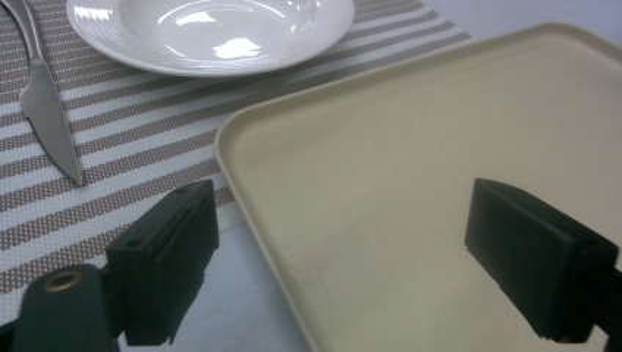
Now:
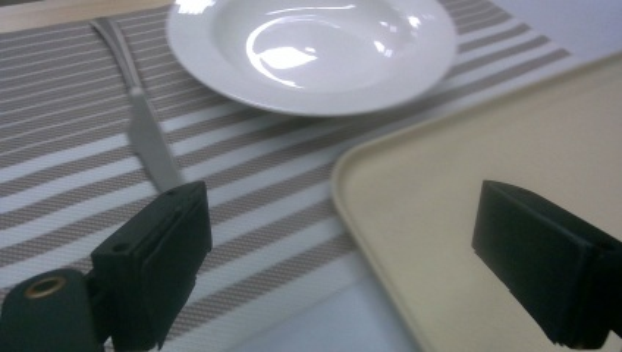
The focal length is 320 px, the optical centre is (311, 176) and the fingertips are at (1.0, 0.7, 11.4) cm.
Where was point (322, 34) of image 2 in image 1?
[233, 16]
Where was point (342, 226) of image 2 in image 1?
[225, 181]
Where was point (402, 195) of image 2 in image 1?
[288, 154]
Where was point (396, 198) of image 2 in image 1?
[282, 156]
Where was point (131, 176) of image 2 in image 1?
[18, 139]
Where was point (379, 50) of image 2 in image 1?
[286, 26]
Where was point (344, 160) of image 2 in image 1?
[227, 124]
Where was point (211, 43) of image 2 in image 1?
[114, 17]
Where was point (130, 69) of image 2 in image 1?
[35, 42]
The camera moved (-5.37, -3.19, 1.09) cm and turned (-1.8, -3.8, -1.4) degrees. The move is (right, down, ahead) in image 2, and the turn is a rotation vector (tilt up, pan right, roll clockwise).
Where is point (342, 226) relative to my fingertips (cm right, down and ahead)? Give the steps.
Same point in image 1: (225, 181)
Lens distortion: small
Corrected for the turn = (225, 181) rotated by (1.8, 3.8, 1.4) degrees = (247, 169)
Shift in x = 247 - 342 = -95 px
Pixels from centre = 247 - 311 = -64 px
Depth = (focal length * move right - pixels from centre * move ahead) / shift = (320 * (-5.37) - (-64) * 1.09) / (-95) = (-1718.4 - (-69.76)) / (-95) = -1648.64 / (-95) = 17.4 cm
Right of the camera = (x - centre x) * depth / focal length = (342 - 311) * 17.4 / 320 = 1.7 cm
Down from the camera = (y - centre y) * depth / focal length = (226 - 176) * 17.4 / 320 = 2.7 cm
From the fingertips = (right, down, depth) - fingertips = (1.7, 2.7, 17.4) - (1.0, 0.7, 11.4) = (0.7, 2.0, 6.0) cm
Would closing now pinch that exact spot? no
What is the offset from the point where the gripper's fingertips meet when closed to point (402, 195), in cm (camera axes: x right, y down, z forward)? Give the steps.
Same point in image 1: (288, 154)
Lens distortion: small
Corrected for the turn = (288, 154) rotated by (1.8, 3.8, 1.4) degrees = (310, 144)
Shift in x = 310 - 402 = -92 px
Pixels from centre = 310 - 311 = -1 px
Depth = (focal length * move right - pixels from centre * move ahead) / shift = (320 * (-5.37) - (-1) * 1.09) / (-92) = (-1718.4 - (-1.09)) / (-92) = -1717.31 / (-92) = 18.7 cm
Right of the camera = (x - centre x) * depth / focal length = (402 - 311) * 18.7 / 320 = 5.3 cm
Down from the camera = (y - centre y) * depth / focal length = (195 - 176) * 18.7 / 320 = 1.1 cm
From the fingertips = (right, down, depth) - fingertips = (5.3, 1.1, 18.7) - (1.0, 0.7, 11.4) = (4.3, 0.4, 7.3) cm
Would closing now pinch that exact spot? no
